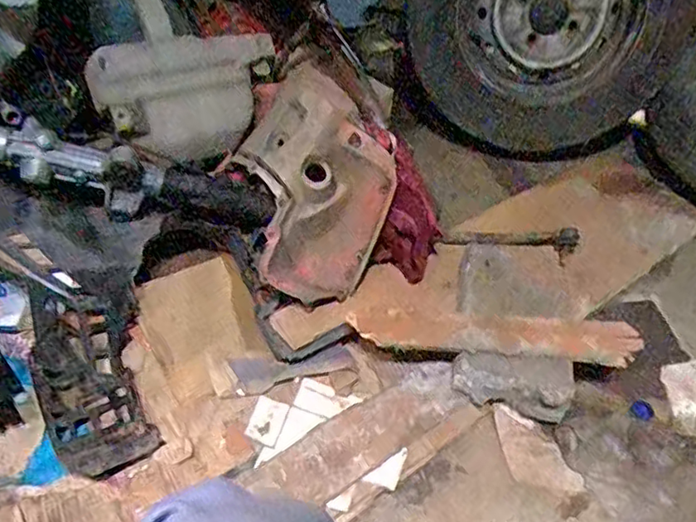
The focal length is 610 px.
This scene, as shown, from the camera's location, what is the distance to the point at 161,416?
0.828m

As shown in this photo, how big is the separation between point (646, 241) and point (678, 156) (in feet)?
0.840

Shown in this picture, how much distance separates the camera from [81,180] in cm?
81.7

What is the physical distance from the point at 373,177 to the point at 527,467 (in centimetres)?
47.7

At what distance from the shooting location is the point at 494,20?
1.178 metres

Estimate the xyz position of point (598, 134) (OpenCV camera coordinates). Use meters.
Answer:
(0.529, -0.267, 1.292)

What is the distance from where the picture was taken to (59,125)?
2.319ft

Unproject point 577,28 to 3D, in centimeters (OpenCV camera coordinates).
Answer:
(44.5, -45.1, 118.8)

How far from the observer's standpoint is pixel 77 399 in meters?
0.809

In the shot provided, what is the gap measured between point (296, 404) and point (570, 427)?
0.395m

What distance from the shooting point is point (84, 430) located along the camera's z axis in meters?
0.801

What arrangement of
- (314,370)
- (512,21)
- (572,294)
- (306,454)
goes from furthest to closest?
1. (512,21)
2. (572,294)
3. (314,370)
4. (306,454)

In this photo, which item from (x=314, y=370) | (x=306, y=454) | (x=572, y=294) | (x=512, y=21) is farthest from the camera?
(x=512, y=21)

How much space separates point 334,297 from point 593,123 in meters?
0.715

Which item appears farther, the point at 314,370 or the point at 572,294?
the point at 572,294

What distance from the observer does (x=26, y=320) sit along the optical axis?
0.806 metres

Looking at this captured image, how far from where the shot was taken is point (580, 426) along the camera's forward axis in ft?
2.897

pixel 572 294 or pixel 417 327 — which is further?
pixel 572 294

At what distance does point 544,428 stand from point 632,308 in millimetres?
309

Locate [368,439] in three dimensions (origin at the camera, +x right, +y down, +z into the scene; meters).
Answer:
(0.027, 0.239, 0.818)

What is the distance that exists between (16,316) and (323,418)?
0.429 metres

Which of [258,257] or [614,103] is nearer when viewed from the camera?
[258,257]

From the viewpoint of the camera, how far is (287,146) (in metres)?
0.954
